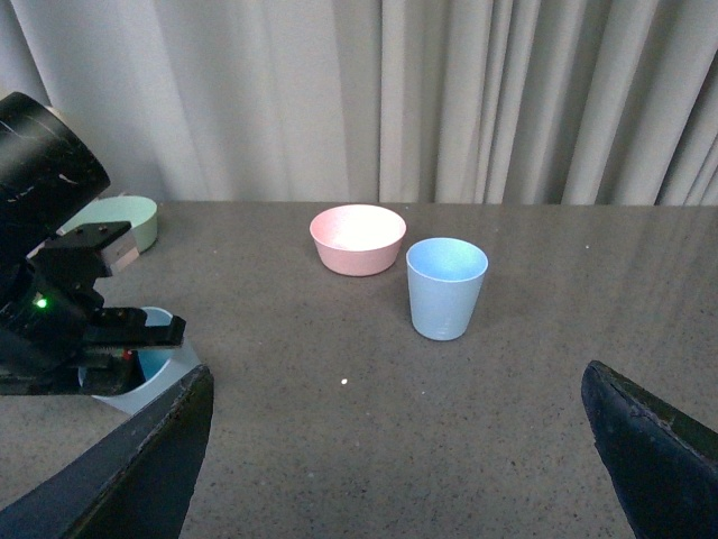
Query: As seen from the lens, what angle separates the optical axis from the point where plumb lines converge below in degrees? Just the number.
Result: 57
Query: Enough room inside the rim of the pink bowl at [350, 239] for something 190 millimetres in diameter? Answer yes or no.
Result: no
